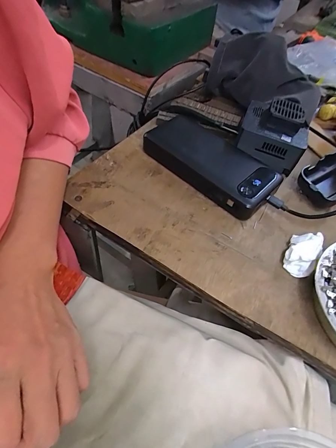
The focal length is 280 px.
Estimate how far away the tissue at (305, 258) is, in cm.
26.3
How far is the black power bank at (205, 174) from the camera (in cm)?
32.4
